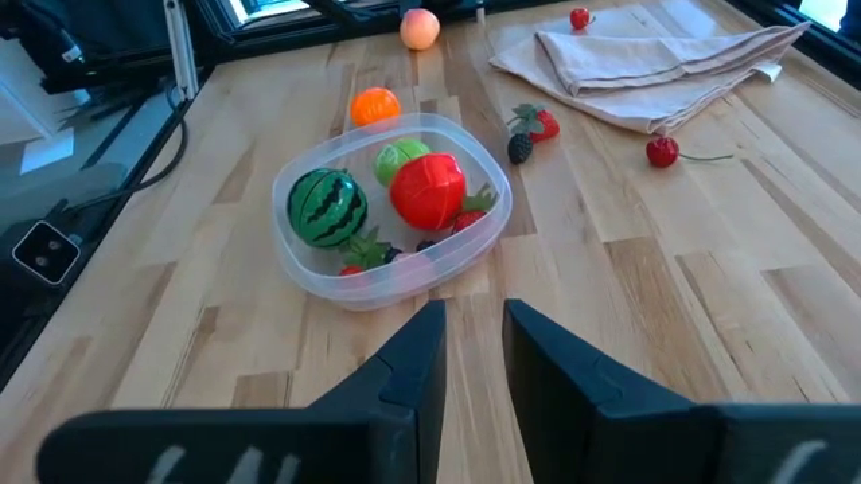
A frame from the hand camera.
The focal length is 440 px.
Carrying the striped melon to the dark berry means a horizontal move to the right in the frame.
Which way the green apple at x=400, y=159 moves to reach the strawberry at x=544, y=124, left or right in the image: right.
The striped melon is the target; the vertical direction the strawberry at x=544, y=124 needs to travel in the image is down.
